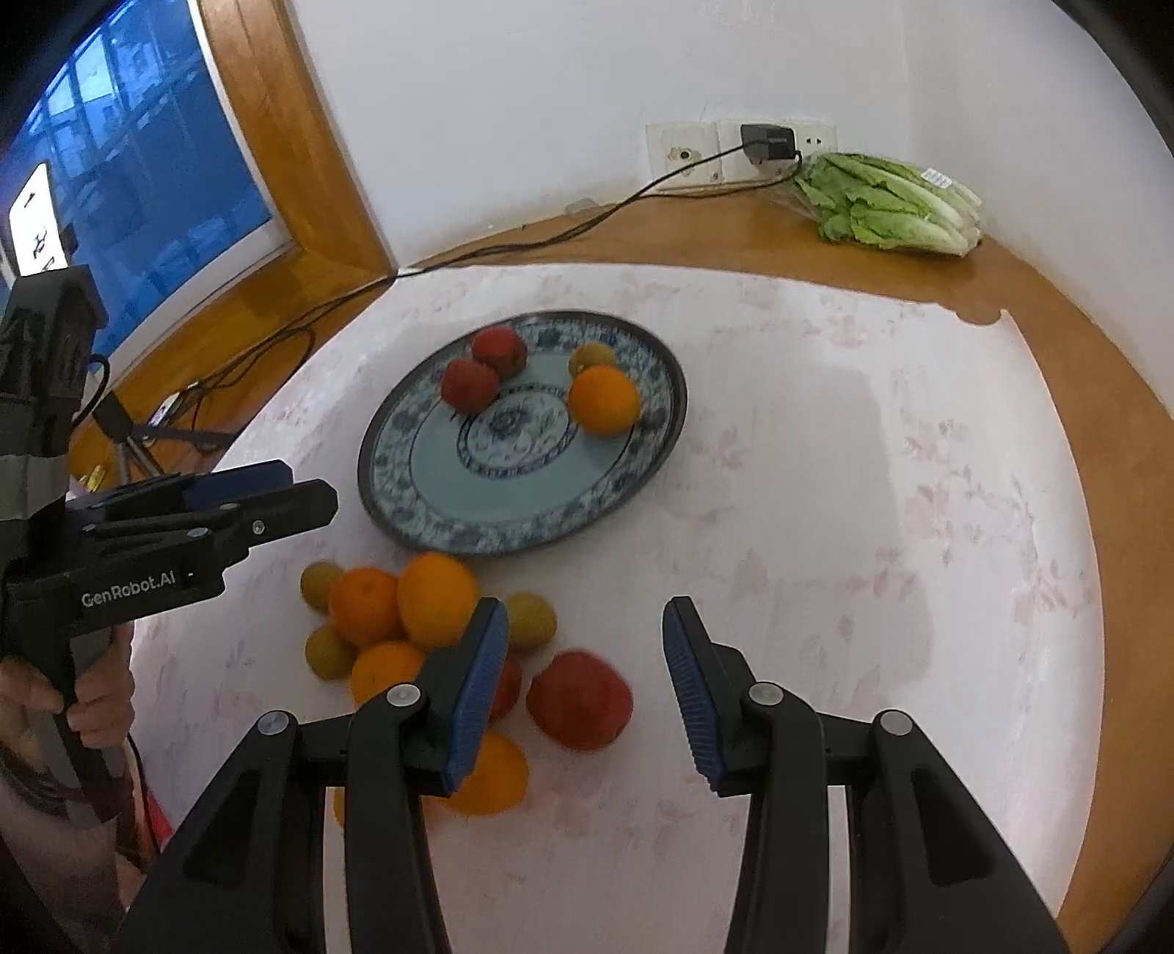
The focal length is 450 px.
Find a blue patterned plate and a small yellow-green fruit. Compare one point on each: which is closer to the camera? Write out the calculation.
Blue patterned plate: at (511, 478), depth: about 21.5 cm
Small yellow-green fruit: at (532, 617), depth: about 15.5 cm
Depths: 15.5 < 21.5
Closer to the camera: small yellow-green fruit
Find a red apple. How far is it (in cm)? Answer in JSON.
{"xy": [499, 346], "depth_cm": 24.3}
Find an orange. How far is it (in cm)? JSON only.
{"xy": [438, 588], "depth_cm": 15.7}
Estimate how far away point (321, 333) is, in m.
0.419
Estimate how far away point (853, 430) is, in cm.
19.7
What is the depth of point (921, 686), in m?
0.121
